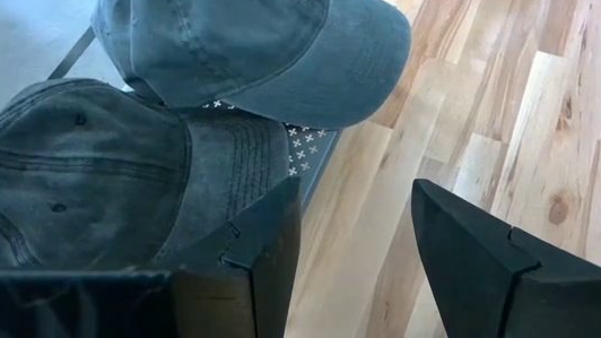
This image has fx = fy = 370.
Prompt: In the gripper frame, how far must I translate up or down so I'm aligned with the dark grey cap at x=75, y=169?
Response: Down: 1.8 inches

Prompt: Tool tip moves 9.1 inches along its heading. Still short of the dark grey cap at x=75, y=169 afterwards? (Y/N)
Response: N

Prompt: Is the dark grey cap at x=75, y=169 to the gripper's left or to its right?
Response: Left!

